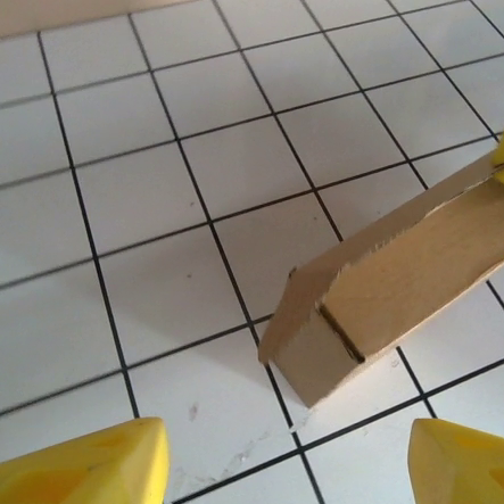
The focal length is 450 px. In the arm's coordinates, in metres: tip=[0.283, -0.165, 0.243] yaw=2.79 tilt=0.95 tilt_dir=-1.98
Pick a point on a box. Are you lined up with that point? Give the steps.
Box: at (409, 283)
Where the gripper would land if lowered vertically: (257, 490)
Gap right in the picture ≈ 0.063 m
Gap up in the picture ≈ 0.078 m
Picture right, in the arm's axes = (cos(yaw), sin(yaw)) = (cos(2.79), sin(2.79)) = (-0.939, 0.344)
Picture up, in the arm's axes = (-sin(yaw), cos(yaw)) = (-0.344, -0.939)
Move = gap right × picture right + gap up × picture up = 0.063 × (-0.939, 0.344) + 0.078 × (-0.344, -0.939) = (-0.086, -0.052) m
Target = tip + move = (0.283, -0.165) + (-0.086, -0.052) = (0.197, -0.217) m
Distance to move = √((-0.086)² + (-0.052)²) = 0.100 m
Lined up (within 0.02 m)? 0.100 ≥ 0.02, so no
